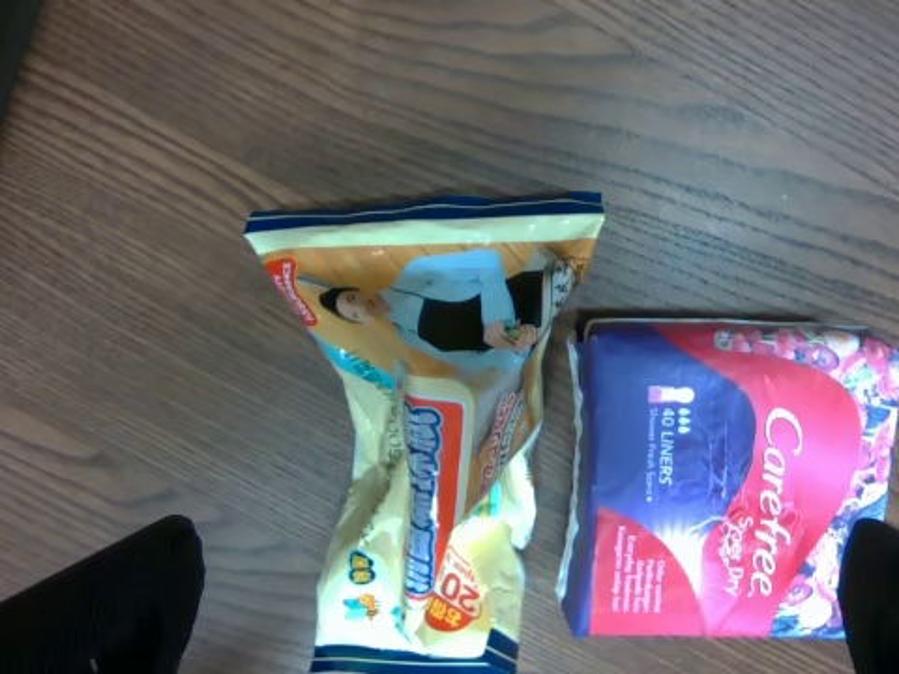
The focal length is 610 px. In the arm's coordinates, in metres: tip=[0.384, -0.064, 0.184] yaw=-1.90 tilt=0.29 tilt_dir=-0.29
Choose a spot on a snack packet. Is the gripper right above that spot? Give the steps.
Snack packet: pixel (426, 450)
Where the gripper would land: (512, 380)
Gap right in the image ≈ -0.030 m
Gap up in the image ≈ -0.025 m
Image right, in the arm's axes = (cos(yaw), sin(yaw)) = (cos(-1.90), sin(-1.90)) = (-0.323, -0.946)
Image up, in the arm's axes = (-sin(yaw), cos(yaw)) = (0.946, -0.323)
Move = gap right × image right + gap up × image up = -0.030 × (-0.323, -0.946) + (-0.025) × (0.946, -0.323) = (-0.014, 0.036) m
Goal = tip + move = (0.384, -0.064) + (-0.014, 0.036) = (0.370, -0.028) m
Distance to move = √((-0.014)² + 0.036²) = 0.039 m
Lined up (within 0.02 m)? 0.039 ≥ 0.02, so no
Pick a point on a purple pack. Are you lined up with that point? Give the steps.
Purple pack: pixel (733, 476)
Where the gripper would land: (512, 380)
Gap right in the image ≈ 0.084 m
Gap up in the image ≈ -0.040 m
Image right, in the arm's axes = (cos(yaw), sin(yaw)) = (cos(-1.90), sin(-1.90)) = (-0.323, -0.946)
Image up, in the arm's axes = (-sin(yaw), cos(yaw)) = (0.946, -0.323)
Move = gap right × image right + gap up × image up = 0.084 × (-0.323, -0.946) + (-0.040) × (0.946, -0.323) = (-0.065, -0.067) m
Goal = tip + move = (0.384, -0.064) + (-0.065, -0.067) = (0.319, -0.131) m
Distance to move = √((-0.065)² + (-0.067)²) = 0.093 m
Lined up (within 0.02 m)? 0.093 ≥ 0.02, so no
